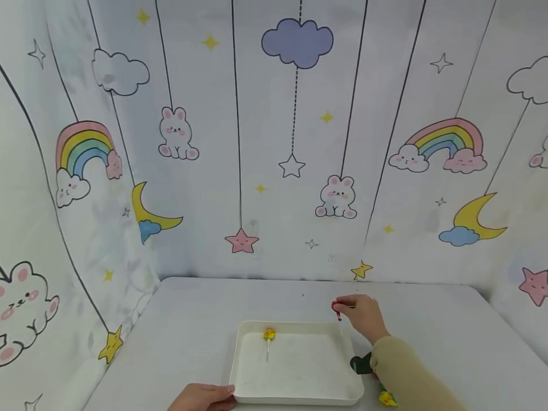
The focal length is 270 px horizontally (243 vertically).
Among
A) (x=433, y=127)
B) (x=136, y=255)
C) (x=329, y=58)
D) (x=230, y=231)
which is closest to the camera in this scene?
(x=329, y=58)

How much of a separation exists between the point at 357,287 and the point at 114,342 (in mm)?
688

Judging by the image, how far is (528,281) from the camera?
689mm

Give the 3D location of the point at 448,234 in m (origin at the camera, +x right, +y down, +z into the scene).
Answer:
(0.510, 0.096, 0.776)

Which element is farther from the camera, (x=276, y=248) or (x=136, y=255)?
(x=276, y=248)

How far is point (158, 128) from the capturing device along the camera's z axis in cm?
66.5

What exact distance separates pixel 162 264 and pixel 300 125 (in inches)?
25.68

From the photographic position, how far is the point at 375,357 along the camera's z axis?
466mm

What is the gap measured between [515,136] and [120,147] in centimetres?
92.5

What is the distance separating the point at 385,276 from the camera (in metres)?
0.863

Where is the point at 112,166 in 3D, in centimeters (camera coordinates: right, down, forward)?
(-35.0, -9.3, 58.8)

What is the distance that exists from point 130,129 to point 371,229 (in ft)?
2.314

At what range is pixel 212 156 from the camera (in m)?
0.693

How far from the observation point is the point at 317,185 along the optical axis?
708 mm

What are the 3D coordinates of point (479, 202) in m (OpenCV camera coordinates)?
(0.554, -0.008, 0.717)

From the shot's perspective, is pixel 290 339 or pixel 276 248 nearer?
pixel 290 339

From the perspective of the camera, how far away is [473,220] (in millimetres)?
749

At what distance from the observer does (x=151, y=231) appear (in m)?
0.806

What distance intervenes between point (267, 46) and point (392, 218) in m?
0.573

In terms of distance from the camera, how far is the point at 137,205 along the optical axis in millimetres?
736

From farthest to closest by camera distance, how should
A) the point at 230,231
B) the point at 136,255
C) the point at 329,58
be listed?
the point at 230,231
the point at 136,255
the point at 329,58

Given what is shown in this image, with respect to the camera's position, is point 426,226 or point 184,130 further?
point 426,226

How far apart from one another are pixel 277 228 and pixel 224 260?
0.712 feet
